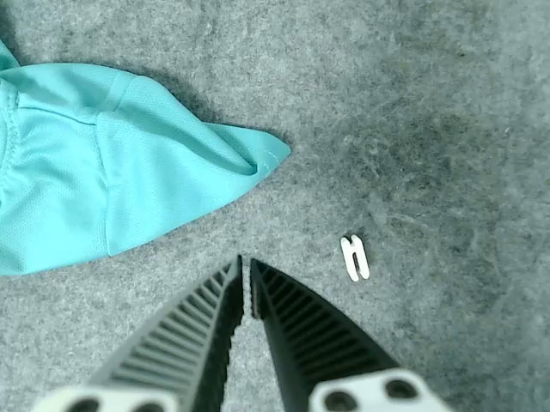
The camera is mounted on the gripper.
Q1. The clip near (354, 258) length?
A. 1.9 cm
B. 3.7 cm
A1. A.

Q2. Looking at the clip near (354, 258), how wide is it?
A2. 1.0 cm

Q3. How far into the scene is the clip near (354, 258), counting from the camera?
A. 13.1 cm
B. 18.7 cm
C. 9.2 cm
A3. B.

